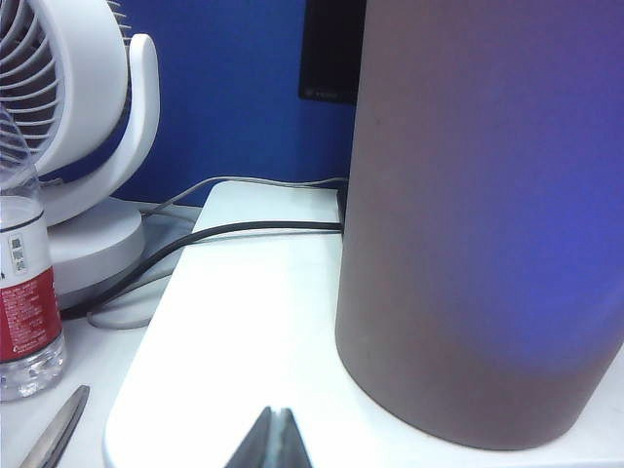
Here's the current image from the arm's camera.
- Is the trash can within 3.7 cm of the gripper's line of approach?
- No.
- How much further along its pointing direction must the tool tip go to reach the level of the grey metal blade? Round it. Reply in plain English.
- Approximately 12 cm.
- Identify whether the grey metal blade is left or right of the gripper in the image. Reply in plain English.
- Left, as far as I can tell.
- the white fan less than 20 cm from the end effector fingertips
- No.
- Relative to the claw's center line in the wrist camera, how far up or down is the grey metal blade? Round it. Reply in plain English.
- Around 17 cm down, I think.
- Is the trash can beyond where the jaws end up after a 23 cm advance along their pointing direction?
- No.
